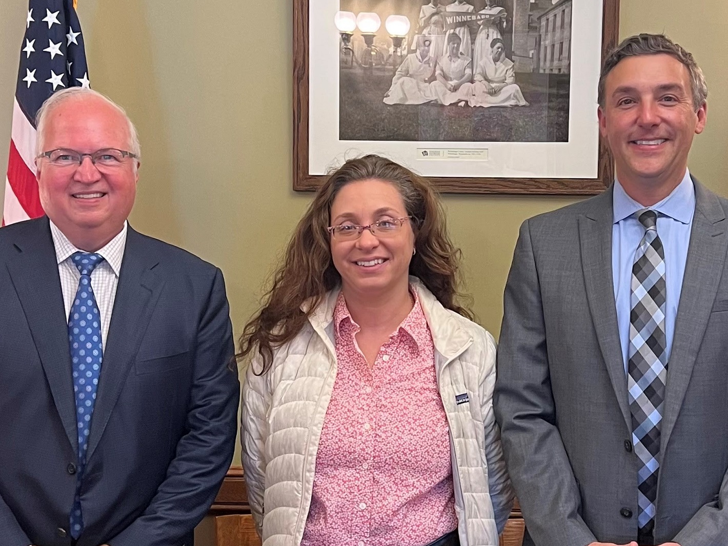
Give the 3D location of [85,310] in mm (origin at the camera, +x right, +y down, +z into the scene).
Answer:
(-573, 79, 1806)

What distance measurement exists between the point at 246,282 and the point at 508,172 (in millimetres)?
855

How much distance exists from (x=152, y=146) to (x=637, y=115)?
58.5 inches

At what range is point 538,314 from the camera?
73.5 inches

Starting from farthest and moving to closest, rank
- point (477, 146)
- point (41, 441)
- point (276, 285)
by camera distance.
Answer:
point (477, 146)
point (276, 285)
point (41, 441)

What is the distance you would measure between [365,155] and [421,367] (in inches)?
29.2

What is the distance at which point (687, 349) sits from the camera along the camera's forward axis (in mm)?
1686

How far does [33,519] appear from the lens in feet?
5.68

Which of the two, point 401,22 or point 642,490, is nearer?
point 642,490

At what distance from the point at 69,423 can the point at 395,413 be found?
0.66m

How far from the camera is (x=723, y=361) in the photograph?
5.57 feet

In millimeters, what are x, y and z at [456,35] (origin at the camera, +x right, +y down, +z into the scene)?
(268, -693, 2573)

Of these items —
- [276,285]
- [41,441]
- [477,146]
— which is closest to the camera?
[41,441]

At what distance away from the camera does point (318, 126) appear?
2.61m

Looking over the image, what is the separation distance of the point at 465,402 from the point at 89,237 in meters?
0.87

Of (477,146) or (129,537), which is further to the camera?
(477,146)

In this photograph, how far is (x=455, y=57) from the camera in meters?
2.58

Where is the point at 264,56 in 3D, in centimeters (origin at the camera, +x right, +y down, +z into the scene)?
(-30, -65, 264)

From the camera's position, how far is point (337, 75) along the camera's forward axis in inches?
102

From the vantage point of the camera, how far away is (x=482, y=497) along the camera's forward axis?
6.02 feet

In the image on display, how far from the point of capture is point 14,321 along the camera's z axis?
1.76m

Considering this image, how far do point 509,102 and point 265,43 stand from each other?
744 millimetres
